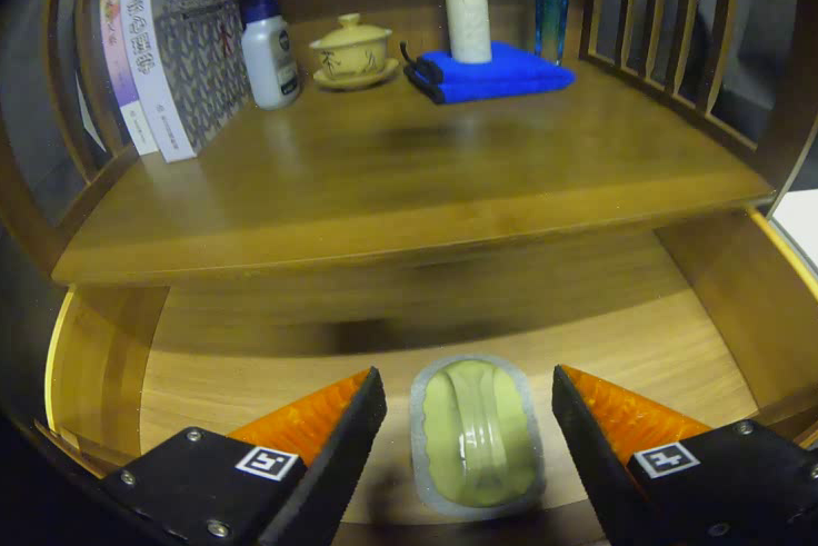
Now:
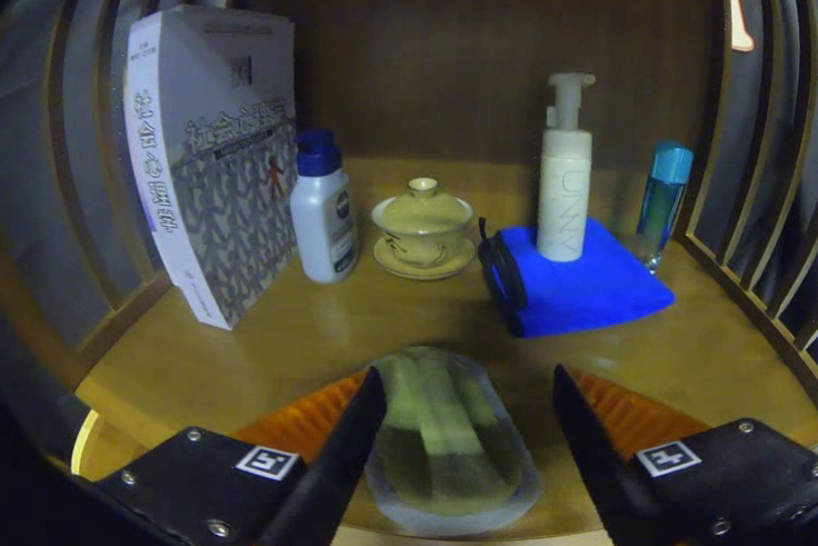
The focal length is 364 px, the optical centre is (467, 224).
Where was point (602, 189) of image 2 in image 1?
[505, 18]
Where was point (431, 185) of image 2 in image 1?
[356, 17]
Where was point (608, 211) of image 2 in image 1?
[513, 36]
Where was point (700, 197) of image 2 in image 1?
[593, 26]
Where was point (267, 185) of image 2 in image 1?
[219, 44]
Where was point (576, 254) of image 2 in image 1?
[485, 57]
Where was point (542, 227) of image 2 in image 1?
[453, 40]
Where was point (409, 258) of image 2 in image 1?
[343, 70]
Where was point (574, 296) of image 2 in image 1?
[484, 73]
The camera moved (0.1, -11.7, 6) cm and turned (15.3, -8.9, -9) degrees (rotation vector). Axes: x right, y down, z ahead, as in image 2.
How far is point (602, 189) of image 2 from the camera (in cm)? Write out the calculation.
Same point in image 1: (505, 18)
Lens distortion: too large to triangulate
Estimated depth: about 37.8 cm
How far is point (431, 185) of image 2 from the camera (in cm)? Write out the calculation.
Same point in image 1: (356, 17)
Lens distortion: too large to triangulate
Estimated depth: about 28.3 cm
